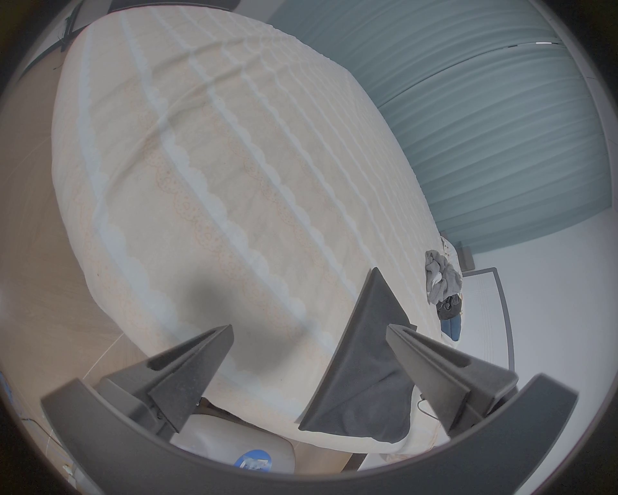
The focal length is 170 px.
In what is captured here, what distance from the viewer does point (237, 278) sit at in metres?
0.126

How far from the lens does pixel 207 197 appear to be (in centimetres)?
12.3

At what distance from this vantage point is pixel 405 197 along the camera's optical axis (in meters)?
0.554

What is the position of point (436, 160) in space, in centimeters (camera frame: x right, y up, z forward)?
(111.0, 75.0, 112.3)

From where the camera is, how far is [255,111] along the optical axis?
0.176 metres

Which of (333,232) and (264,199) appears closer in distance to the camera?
(264,199)

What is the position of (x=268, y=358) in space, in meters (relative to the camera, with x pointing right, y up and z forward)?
(-0.033, -0.094, 0.125)

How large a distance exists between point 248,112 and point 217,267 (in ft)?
0.630

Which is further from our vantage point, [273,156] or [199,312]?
[273,156]

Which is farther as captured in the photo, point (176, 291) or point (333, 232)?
point (333, 232)

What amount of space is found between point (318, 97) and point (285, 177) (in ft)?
0.963

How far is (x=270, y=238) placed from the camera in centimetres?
15.5

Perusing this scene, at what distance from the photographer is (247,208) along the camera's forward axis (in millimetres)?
146

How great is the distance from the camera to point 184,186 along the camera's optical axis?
0.111 meters

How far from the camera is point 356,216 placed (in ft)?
0.885

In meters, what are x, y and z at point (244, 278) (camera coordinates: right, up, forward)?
(-0.051, -0.026, 0.130)

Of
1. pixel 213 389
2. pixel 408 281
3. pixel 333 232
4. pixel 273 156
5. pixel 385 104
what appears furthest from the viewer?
pixel 385 104

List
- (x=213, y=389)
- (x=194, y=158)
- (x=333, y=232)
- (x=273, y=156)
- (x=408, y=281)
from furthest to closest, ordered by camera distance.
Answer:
(x=408, y=281) > (x=333, y=232) > (x=273, y=156) > (x=194, y=158) > (x=213, y=389)

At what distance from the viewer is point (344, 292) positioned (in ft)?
0.683

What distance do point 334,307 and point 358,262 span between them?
8.4 cm

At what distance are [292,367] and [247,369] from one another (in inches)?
1.78

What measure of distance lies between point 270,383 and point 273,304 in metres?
0.071

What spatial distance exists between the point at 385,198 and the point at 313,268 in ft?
1.041
